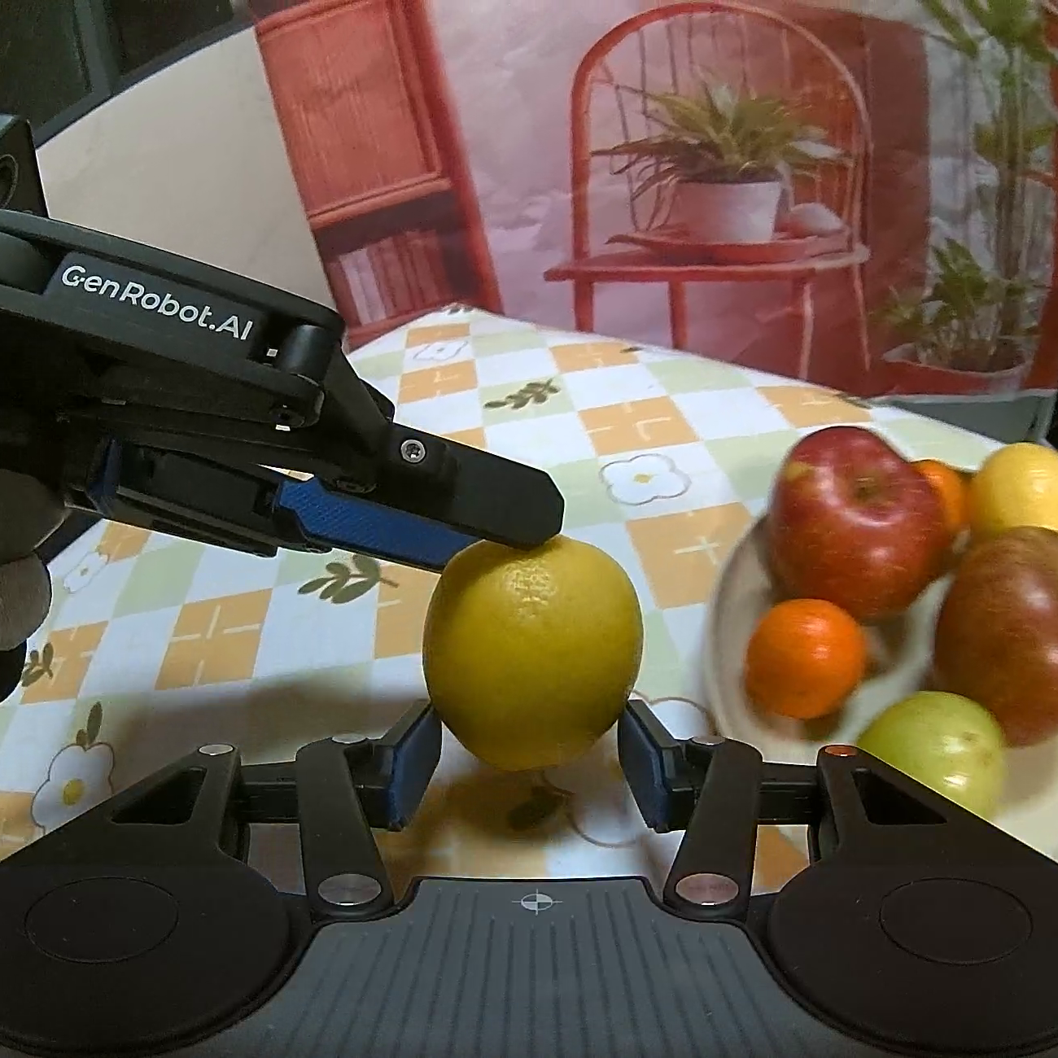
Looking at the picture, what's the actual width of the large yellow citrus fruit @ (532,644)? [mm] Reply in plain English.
The span of the large yellow citrus fruit @ (532,644) from edge to edge is 47mm.
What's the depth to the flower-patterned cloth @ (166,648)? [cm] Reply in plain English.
In camera coordinates, the flower-patterned cloth @ (166,648) has a depth of 25.2cm.
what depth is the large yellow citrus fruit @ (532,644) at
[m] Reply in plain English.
In camera coordinates, the large yellow citrus fruit @ (532,644) has a depth of 0.118m.
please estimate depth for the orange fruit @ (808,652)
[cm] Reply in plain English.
The distance from the camera to the orange fruit @ (808,652) is 15.6cm.
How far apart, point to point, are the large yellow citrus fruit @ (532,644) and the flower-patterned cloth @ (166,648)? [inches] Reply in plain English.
A straight line from the large yellow citrus fruit @ (532,644) to the flower-patterned cloth @ (166,648) would be 8.7in long.
